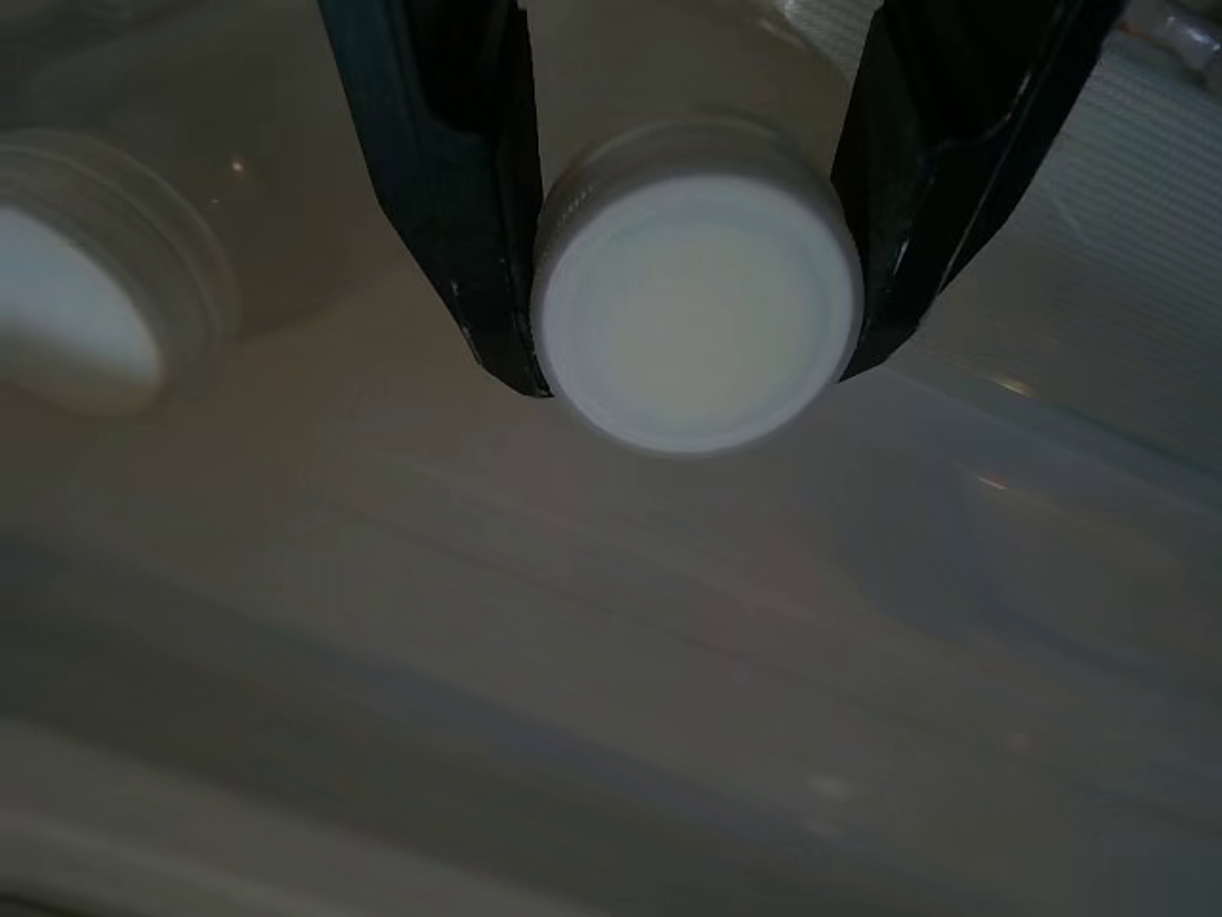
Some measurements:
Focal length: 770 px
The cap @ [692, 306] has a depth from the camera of 7.7 cm.
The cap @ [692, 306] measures 3.3 cm across.
